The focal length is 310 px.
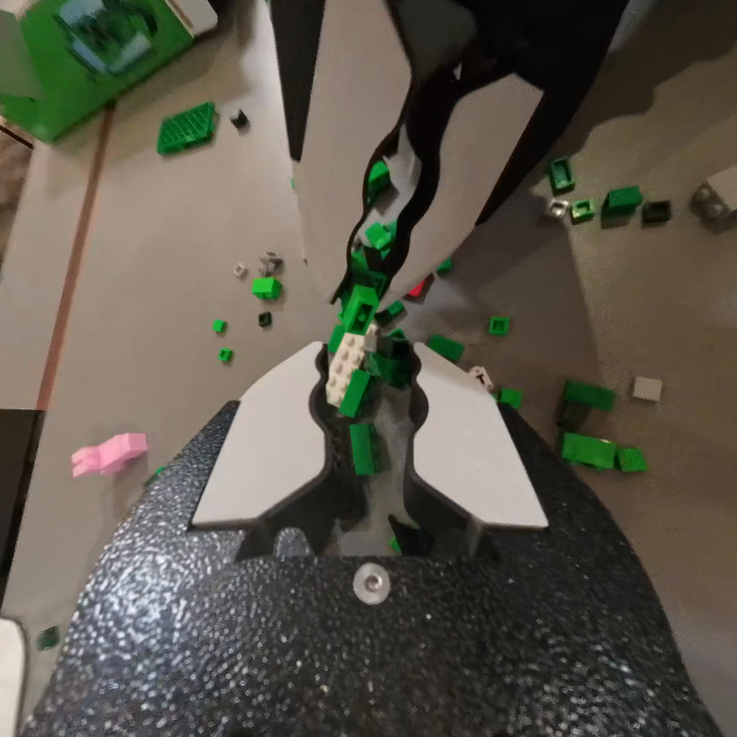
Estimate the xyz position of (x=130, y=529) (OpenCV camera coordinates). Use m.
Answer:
(-0.047, 0.031, 0.060)

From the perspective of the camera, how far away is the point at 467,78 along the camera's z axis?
0.095 m

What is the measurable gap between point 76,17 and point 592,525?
50.6 cm

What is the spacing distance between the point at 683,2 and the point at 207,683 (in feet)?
0.916

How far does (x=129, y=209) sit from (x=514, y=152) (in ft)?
1.117

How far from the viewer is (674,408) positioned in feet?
0.375

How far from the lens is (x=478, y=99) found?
3.64 inches

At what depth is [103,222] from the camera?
30.5cm

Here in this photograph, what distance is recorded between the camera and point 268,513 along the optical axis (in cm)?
6.3

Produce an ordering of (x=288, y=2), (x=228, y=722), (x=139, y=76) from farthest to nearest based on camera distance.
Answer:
(x=139, y=76)
(x=288, y=2)
(x=228, y=722)

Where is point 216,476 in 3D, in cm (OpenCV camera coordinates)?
(-3.5, 2.5, 7.1)

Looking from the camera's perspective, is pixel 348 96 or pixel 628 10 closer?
pixel 348 96

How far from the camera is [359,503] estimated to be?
0.154 meters

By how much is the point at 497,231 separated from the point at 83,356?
1.129 ft

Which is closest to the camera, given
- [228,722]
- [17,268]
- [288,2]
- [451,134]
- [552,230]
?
[228,722]

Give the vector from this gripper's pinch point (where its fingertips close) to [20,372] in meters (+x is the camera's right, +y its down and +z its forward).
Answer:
(-0.353, 0.013, 0.169)

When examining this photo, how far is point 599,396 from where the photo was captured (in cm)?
12.0

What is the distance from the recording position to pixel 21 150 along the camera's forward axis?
244.4 centimetres

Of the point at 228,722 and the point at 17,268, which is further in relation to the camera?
the point at 17,268

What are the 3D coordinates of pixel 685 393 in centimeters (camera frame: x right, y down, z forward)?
(11.7, 0.9, 11.4)

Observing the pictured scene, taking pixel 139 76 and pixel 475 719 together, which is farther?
pixel 139 76

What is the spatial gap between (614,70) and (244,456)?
0.228 metres

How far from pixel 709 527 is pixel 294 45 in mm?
193

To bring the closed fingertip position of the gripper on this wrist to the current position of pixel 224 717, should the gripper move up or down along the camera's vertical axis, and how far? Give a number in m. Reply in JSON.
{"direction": "down", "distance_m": 0.052}

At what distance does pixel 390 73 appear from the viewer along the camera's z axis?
85 millimetres

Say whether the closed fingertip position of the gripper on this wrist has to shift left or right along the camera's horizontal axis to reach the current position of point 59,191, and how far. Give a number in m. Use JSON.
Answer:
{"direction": "left", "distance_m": 0.357}

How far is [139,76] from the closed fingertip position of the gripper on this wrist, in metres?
0.416
